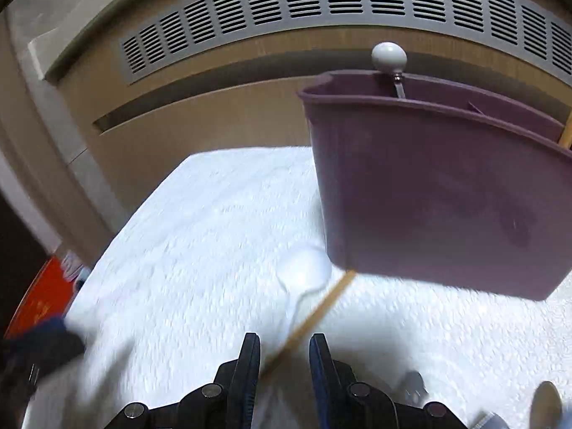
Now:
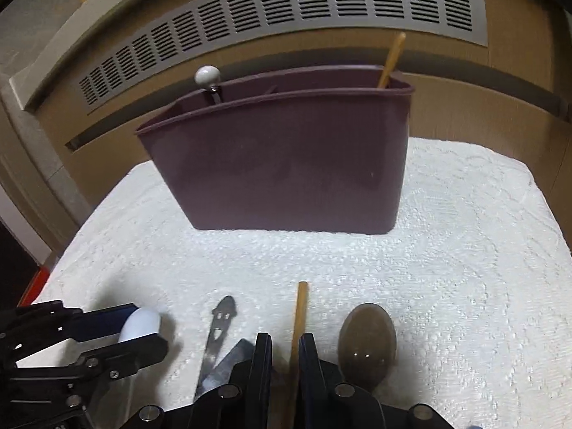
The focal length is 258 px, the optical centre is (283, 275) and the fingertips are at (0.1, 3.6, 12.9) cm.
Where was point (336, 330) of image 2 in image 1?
[525, 411]
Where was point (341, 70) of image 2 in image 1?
[533, 112]
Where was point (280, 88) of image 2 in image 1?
[477, 108]
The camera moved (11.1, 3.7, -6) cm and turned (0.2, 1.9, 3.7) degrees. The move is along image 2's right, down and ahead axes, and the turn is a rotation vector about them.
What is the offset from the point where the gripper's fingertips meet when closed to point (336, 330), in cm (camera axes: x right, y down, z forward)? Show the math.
Same point in image 1: (525, 411)
Lens distortion: too large to triangulate
Depth by eye: about 14.3 cm
Right of the camera: about 3.0 cm
Down from the camera: about 3.2 cm
From the fingertips = (right, down, depth) - fingertips = (3.0, 3.2, 14.3) - (0.1, 3.6, 12.9) = (2.9, -0.4, 1.4) cm
Between the fingers? maybe
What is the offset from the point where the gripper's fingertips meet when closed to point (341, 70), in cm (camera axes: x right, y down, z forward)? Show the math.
Same point in image 1: (533, 112)
Lens distortion: too large to triangulate
Depth by eye: about 14.3 cm
Right of the camera: about 4.3 cm
Down from the camera: about -15.2 cm
From the fingertips = (right, down, depth) - fingertips = (4.3, -15.2, 14.3) - (0.1, 3.6, 12.9) = (4.2, -18.8, 1.4) cm
Between the fingers? no
